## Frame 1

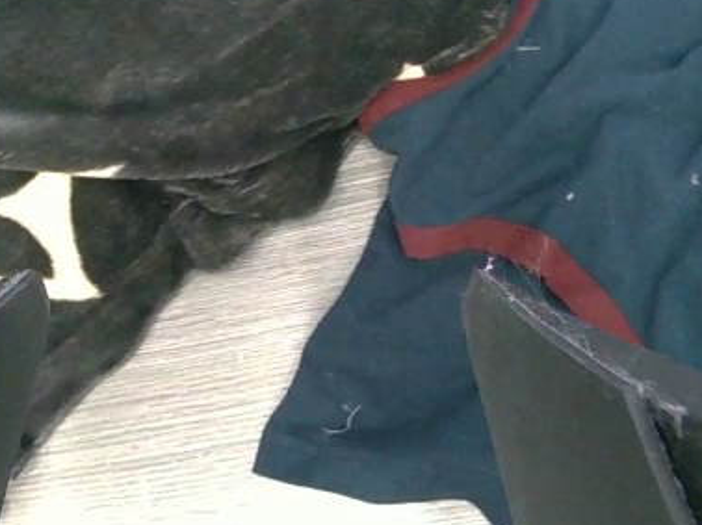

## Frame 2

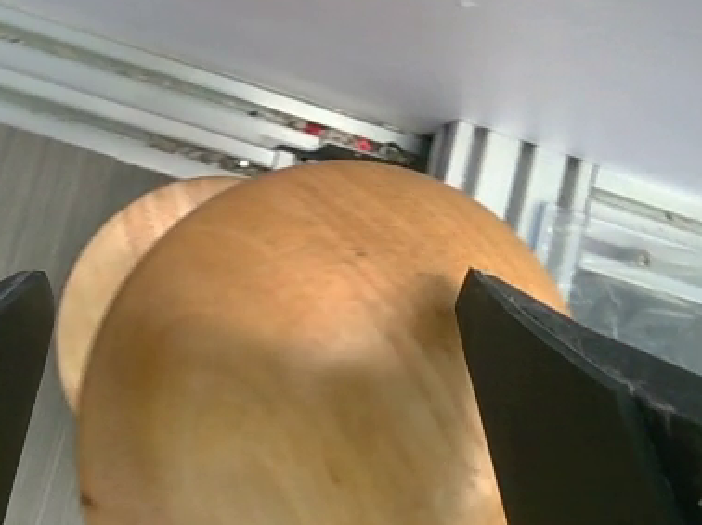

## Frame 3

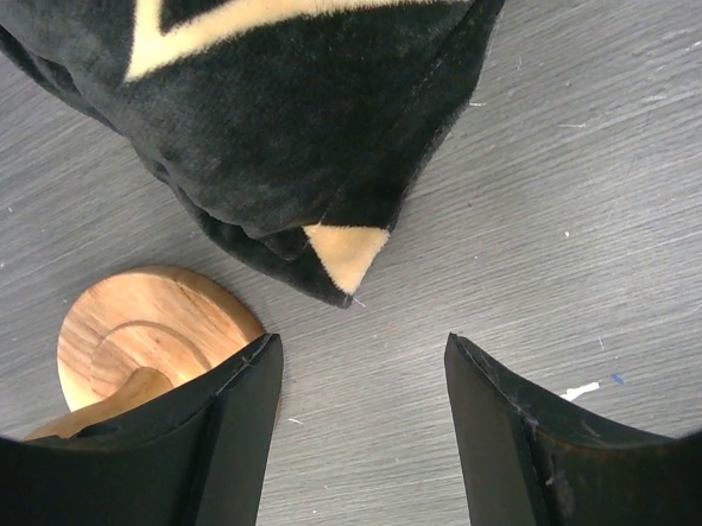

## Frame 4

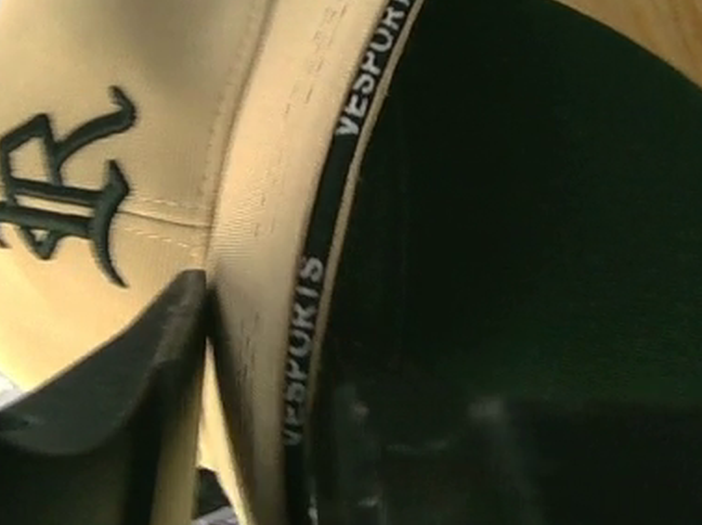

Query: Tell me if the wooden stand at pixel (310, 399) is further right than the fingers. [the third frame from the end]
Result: yes
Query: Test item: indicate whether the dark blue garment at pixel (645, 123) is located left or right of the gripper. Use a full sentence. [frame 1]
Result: To reach the dark blue garment at pixel (645, 123), the hand has to go right.
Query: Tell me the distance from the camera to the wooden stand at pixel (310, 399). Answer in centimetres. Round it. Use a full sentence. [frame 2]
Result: Seen from the camera, the wooden stand at pixel (310, 399) lies at a depth of 14 centimetres.
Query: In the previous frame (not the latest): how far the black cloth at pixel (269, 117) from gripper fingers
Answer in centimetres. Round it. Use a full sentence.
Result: Measured at the fingertips, my distance to the black cloth at pixel (269, 117) is 9 centimetres.
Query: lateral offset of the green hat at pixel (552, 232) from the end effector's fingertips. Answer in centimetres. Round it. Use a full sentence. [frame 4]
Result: I need to move sideways to line up with the green hat at pixel (552, 232), and the move is 6 centimetres right.
